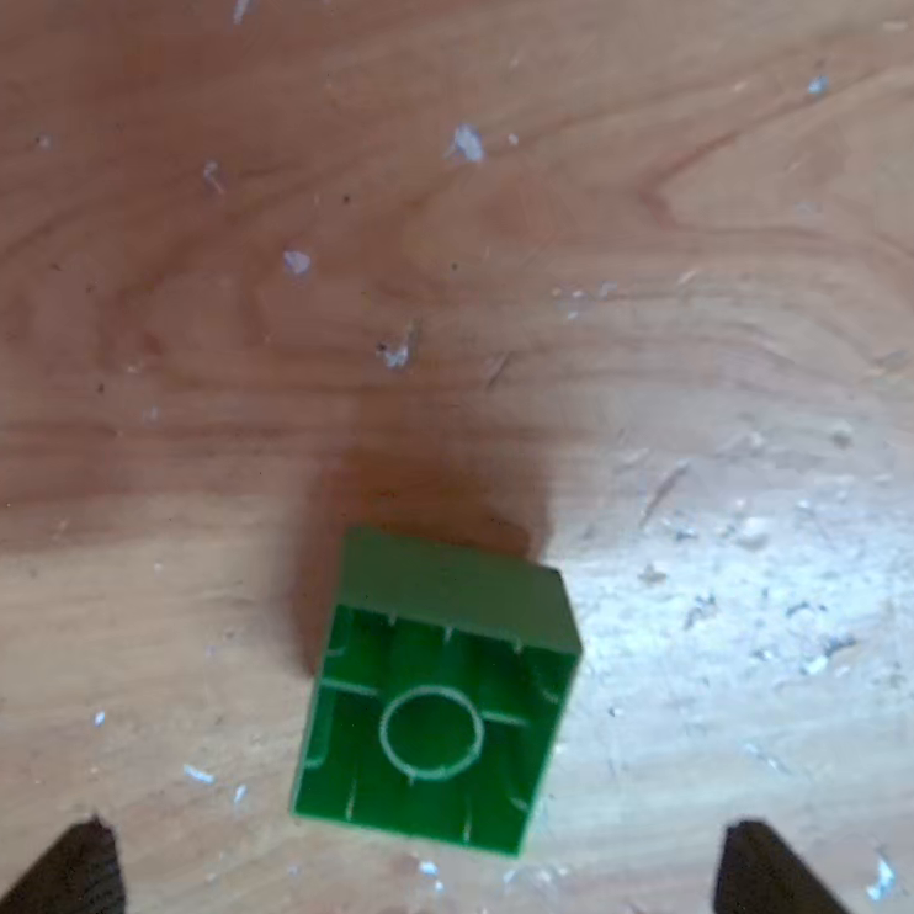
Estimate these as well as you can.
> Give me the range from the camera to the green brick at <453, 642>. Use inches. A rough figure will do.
4
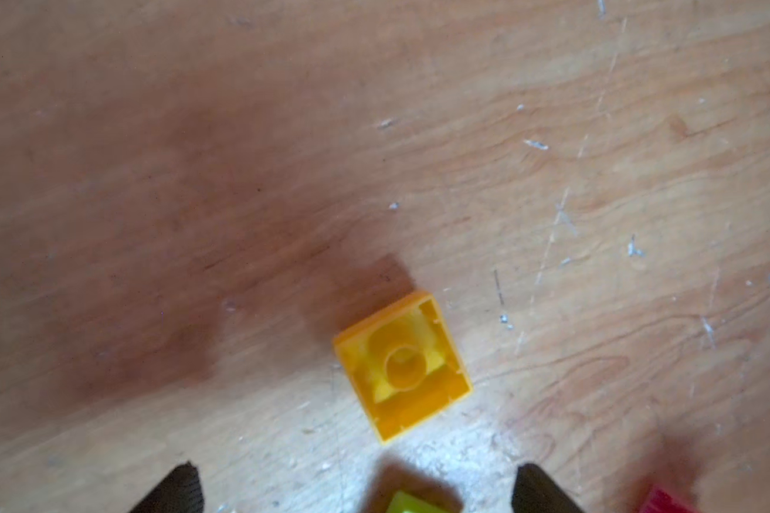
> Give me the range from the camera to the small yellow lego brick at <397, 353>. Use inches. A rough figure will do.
5
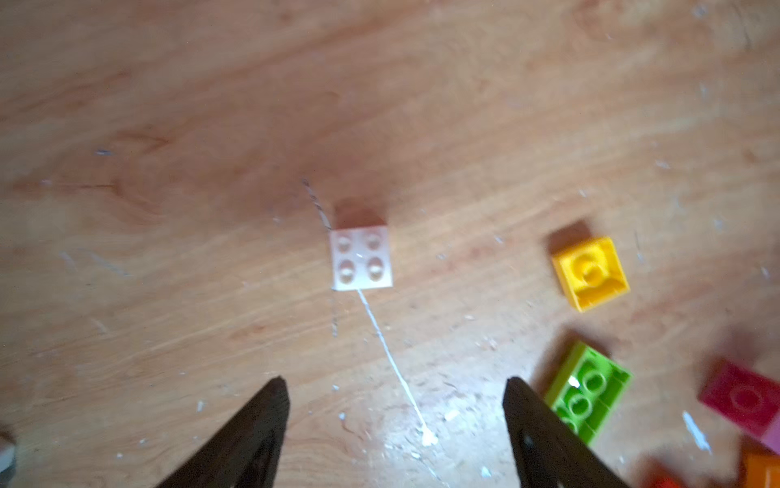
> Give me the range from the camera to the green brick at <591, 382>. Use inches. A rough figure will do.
7
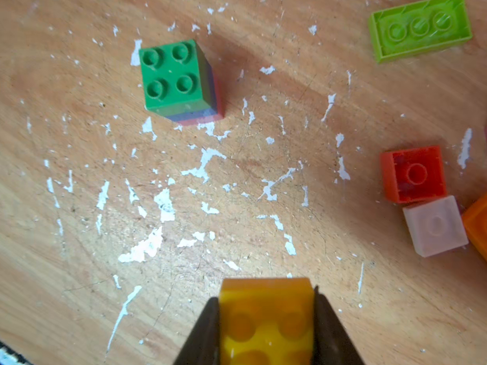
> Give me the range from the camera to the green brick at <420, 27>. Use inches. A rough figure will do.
8
